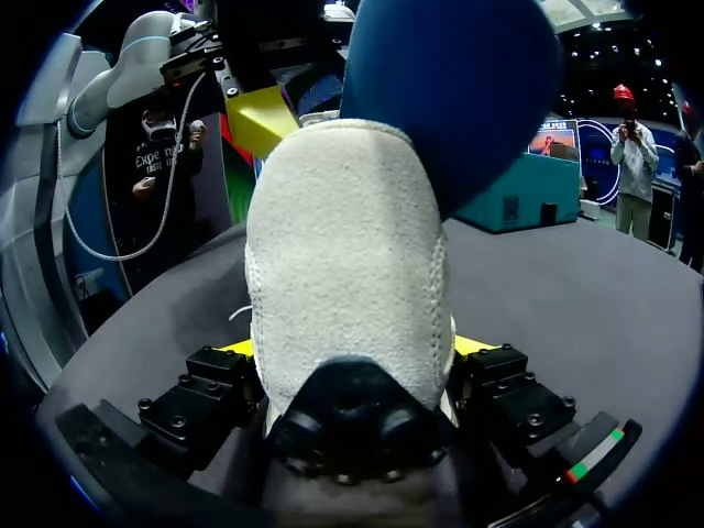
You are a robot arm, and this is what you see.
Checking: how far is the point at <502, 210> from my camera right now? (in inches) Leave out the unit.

13.0

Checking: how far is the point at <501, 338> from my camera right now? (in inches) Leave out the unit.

5.2

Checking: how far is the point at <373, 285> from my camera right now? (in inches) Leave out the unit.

2.3

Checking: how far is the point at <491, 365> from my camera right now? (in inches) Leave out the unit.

2.5

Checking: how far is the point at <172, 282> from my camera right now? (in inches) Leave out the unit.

11.3

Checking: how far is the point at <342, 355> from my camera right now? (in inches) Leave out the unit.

2.2

